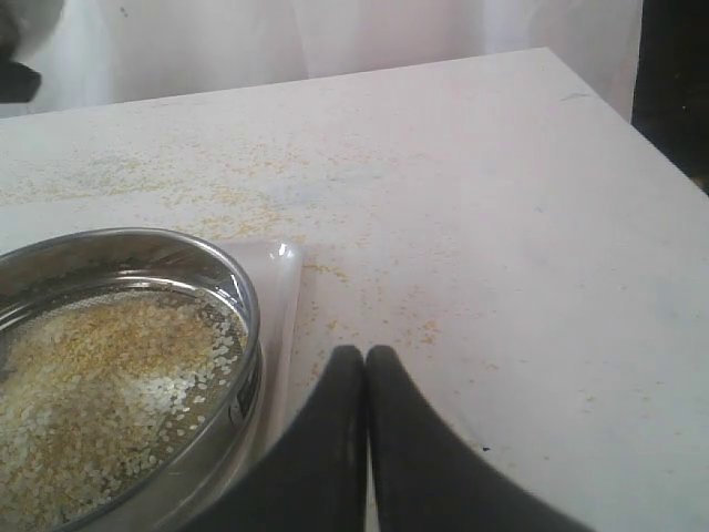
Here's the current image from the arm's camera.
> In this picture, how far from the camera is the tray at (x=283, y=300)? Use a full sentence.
The tray at (x=283, y=300) has a depth from the camera of 0.366 metres.
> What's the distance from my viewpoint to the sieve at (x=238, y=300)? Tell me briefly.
The sieve at (x=238, y=300) sits 0.333 metres from the camera.
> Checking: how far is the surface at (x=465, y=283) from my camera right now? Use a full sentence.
The camera's distance to the surface at (x=465, y=283) comes out to 0.362 metres.
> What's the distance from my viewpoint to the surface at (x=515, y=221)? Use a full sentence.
The camera's distance to the surface at (x=515, y=221) comes out to 0.408 metres.
